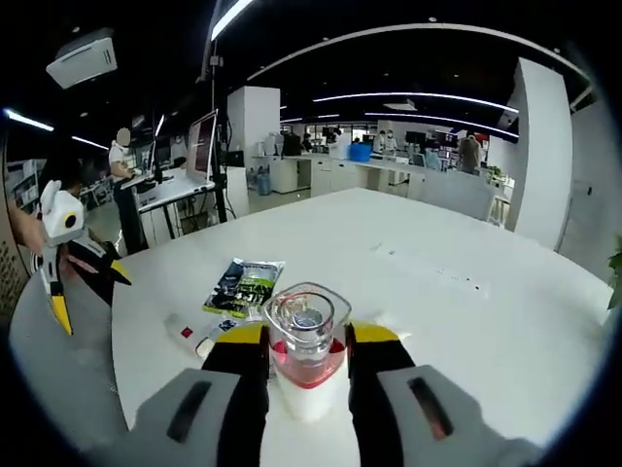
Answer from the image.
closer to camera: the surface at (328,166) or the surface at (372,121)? the surface at (328,166)
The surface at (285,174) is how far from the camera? 3.63 m
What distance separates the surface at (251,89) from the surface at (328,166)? 2.89 m
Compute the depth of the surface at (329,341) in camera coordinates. 0.09 m
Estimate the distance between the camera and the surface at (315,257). 0.45 m
